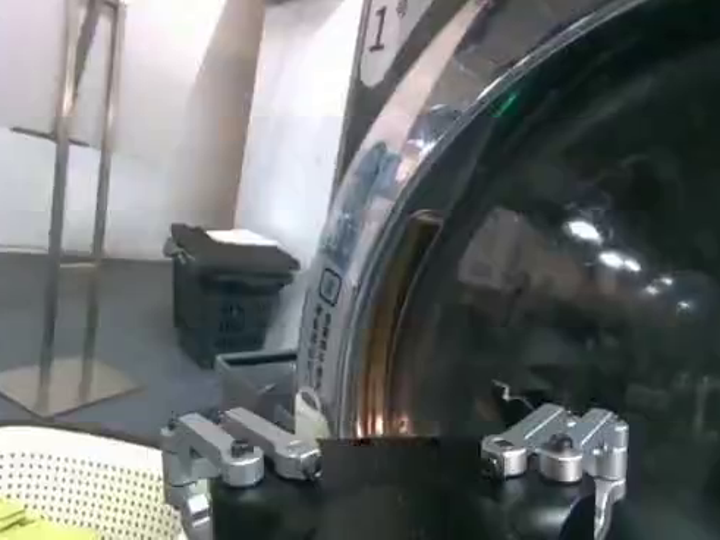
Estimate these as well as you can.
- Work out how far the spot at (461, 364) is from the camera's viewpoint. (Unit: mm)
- 334 mm
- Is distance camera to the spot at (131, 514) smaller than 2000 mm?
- yes
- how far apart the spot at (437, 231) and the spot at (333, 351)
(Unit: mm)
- 101 mm
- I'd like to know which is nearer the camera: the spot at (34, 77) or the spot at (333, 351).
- the spot at (333, 351)
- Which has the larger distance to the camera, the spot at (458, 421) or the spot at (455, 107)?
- the spot at (458, 421)
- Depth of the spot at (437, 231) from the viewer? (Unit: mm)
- 296 mm
